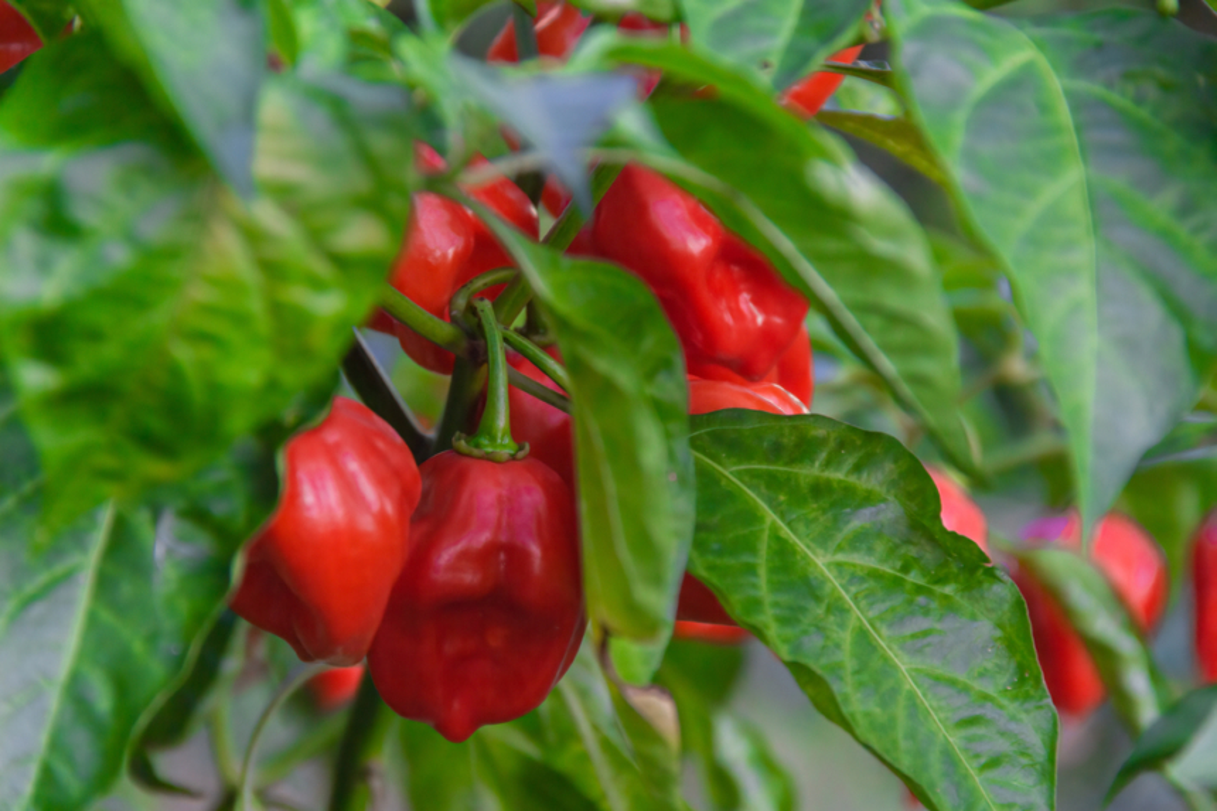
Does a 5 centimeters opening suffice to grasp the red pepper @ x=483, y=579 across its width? yep
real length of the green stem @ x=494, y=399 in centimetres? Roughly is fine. 3 centimeters
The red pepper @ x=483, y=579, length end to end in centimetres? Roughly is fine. 8 centimeters
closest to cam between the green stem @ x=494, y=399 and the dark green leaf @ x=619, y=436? the dark green leaf
